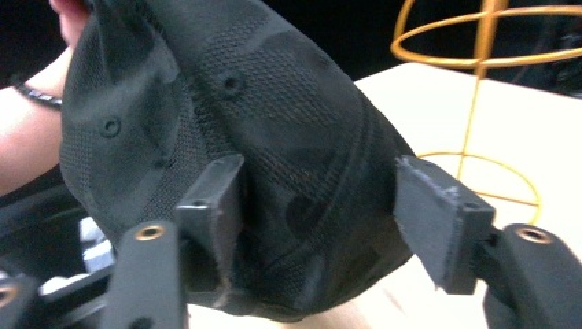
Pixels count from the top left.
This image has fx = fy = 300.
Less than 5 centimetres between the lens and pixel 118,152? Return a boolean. False
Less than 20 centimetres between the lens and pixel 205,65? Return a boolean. True
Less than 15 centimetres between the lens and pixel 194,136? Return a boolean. True
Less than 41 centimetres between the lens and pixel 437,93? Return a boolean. False
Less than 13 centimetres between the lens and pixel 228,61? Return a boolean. True
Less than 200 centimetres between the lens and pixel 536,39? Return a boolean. True
